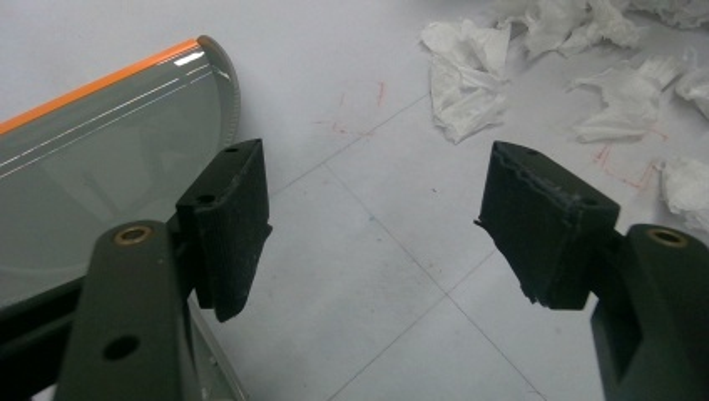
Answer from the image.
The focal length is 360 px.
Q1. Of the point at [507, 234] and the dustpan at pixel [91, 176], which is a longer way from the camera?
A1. the dustpan at pixel [91, 176]

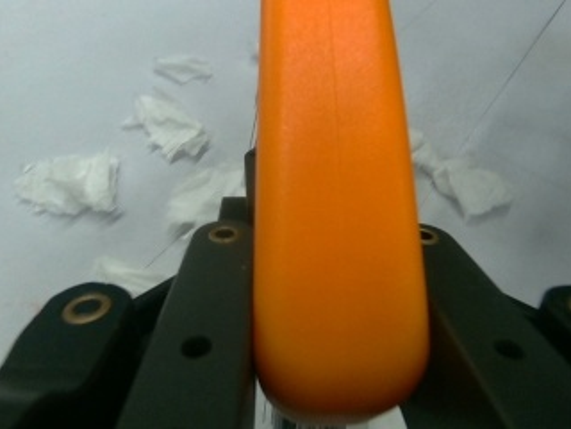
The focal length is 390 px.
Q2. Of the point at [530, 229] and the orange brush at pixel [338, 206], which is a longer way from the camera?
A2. the point at [530, 229]

